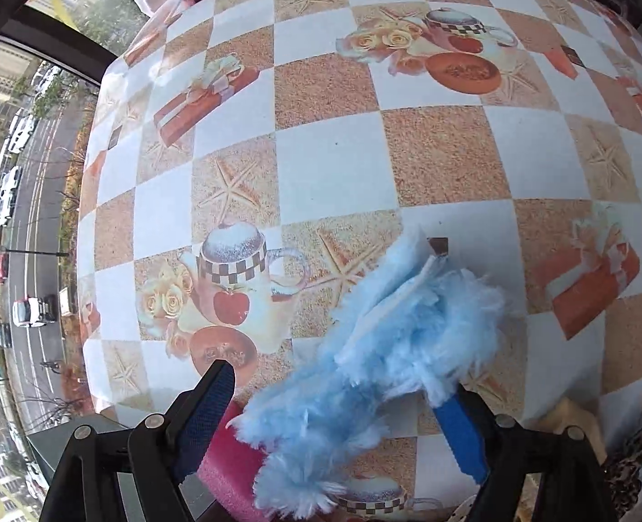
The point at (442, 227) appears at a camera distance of 13.1cm.
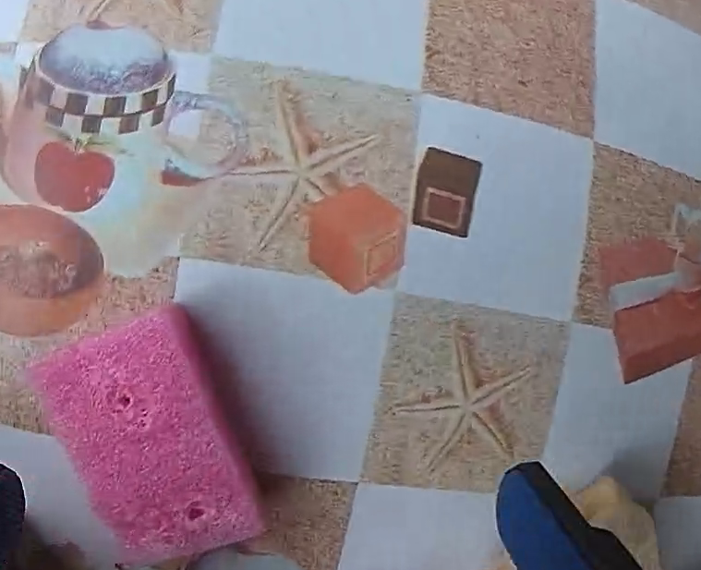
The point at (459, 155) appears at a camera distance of 17.6cm.
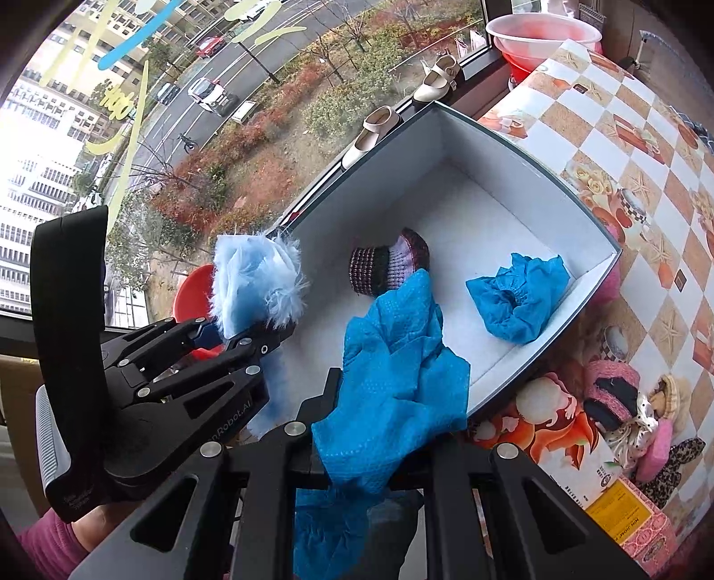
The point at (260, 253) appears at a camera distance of 14.7cm.
